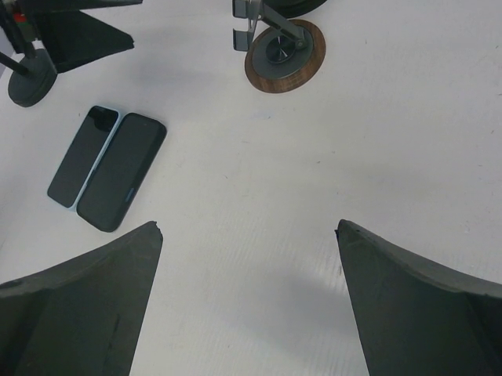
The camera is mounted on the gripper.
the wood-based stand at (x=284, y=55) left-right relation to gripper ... right
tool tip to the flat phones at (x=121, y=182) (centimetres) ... 27.5
